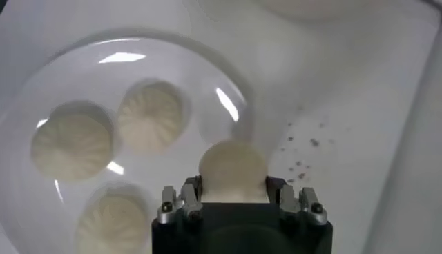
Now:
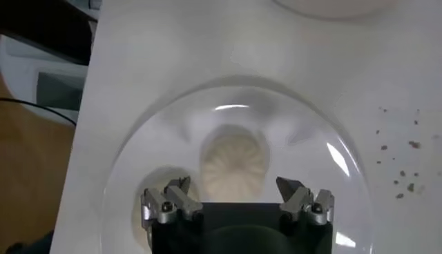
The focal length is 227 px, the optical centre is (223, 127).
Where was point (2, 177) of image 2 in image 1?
out of view
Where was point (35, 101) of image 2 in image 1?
out of view
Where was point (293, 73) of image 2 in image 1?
[234, 52]
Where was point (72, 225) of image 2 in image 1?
out of view
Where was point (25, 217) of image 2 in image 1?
out of view
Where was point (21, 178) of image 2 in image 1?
out of view
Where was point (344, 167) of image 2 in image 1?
hidden
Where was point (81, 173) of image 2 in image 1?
out of view
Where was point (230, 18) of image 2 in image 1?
out of view
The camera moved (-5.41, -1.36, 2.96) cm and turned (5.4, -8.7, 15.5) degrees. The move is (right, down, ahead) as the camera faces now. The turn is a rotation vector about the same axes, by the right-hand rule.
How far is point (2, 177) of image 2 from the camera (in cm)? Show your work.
Same point in image 1: out of view, so can't triangulate
Depth ~ 102.7 cm
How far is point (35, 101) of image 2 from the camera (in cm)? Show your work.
Same point in image 1: out of view, so can't triangulate
Depth ~ 81.3 cm
